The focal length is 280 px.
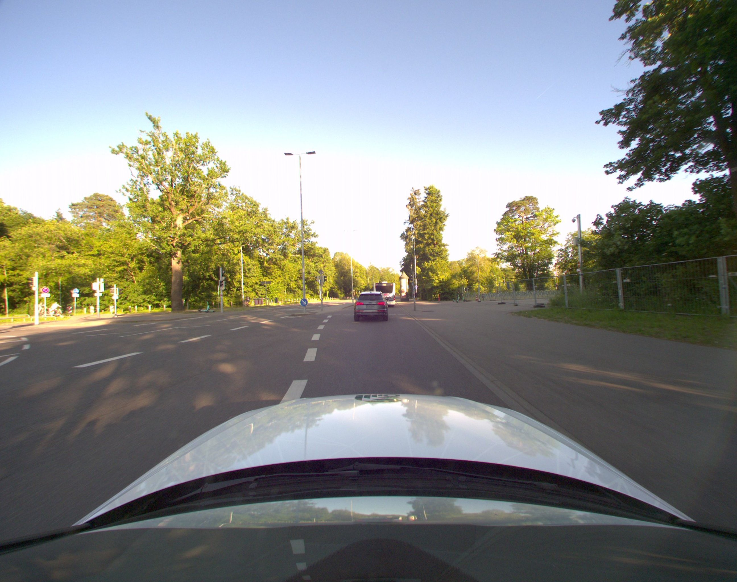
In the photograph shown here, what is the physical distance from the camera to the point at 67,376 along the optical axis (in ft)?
16.7

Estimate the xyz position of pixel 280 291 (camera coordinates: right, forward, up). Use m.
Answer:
(-20.67, 61.29, -0.38)

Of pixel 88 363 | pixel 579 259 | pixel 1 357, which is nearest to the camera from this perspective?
pixel 88 363

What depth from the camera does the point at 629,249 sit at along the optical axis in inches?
511

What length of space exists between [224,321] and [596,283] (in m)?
19.8

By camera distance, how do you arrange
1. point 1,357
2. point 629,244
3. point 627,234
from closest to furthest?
point 1,357, point 629,244, point 627,234

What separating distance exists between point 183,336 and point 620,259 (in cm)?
1910

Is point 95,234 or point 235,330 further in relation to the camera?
point 95,234

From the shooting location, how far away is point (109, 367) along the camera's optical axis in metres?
5.69

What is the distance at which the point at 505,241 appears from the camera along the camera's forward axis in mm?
60903

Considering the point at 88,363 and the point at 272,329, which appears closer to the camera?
the point at 88,363

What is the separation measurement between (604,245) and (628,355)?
10713mm

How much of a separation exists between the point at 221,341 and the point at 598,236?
17.2 metres

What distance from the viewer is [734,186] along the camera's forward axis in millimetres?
9757

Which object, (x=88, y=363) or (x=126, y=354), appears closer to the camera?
(x=88, y=363)

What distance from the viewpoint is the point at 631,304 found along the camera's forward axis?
1189 centimetres

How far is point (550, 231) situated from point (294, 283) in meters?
58.6

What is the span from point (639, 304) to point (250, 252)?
59047 millimetres

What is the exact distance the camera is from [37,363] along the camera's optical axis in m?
6.22

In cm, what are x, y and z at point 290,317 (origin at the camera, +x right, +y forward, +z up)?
(-519, 1729, -175)

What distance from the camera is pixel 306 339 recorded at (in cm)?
898

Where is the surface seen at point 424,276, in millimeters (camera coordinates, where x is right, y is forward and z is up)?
(8980, 48493, 2187)

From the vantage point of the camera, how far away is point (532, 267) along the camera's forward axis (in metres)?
58.5
